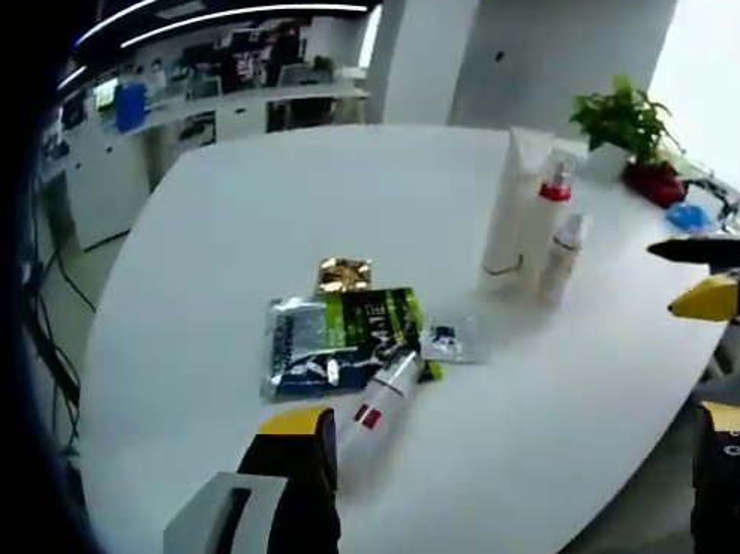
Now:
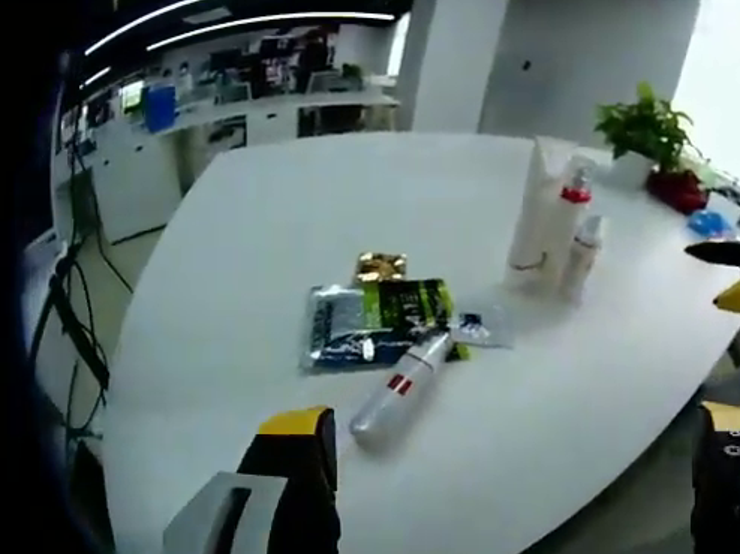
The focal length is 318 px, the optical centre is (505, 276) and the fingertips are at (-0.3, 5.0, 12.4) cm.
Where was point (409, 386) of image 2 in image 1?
[377, 417]
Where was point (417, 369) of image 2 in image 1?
[383, 396]
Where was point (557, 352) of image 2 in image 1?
[537, 366]
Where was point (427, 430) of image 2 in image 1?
[402, 462]
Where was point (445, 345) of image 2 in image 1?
[415, 365]
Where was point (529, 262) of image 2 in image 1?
[505, 266]
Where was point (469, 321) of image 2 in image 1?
[441, 334]
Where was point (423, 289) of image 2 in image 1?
[390, 300]
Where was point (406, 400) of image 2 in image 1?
[375, 433]
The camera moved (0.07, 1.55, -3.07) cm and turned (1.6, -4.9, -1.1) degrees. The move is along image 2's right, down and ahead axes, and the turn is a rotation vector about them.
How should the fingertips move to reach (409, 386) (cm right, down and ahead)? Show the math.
Match in image 1: (377, 417)
Lens distortion: too large to triangulate
Depth by eye ≈ 21.9 cm
Right of the camera ≈ -7.1 cm
Down from the camera ≈ 8.2 cm
Offset = (right, down, depth) - fingertips = (-7.1, 8.2, 21.9) - (-0.3, 5.0, 12.4) = (-6.8, 3.2, 9.5) cm
Between the fingers? no
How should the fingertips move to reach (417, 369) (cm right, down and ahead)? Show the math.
Match in image 1: (383, 396)
Lens distortion: too large to triangulate
Depth by eye ≈ 23.3 cm
Right of the camera ≈ -6.8 cm
Down from the camera ≈ 7.2 cm
Offset = (right, down, depth) - fingertips = (-6.8, 7.2, 23.3) - (-0.3, 5.0, 12.4) = (-6.5, 2.2, 10.9) cm
Between the fingers? no
